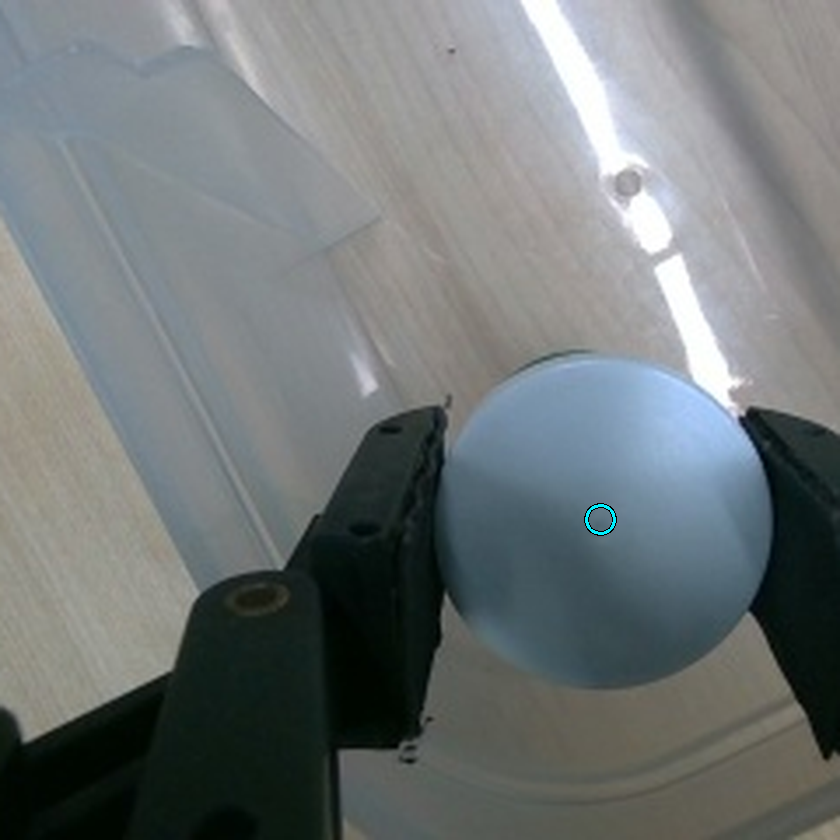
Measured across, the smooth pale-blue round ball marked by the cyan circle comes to 3.8 centimetres.
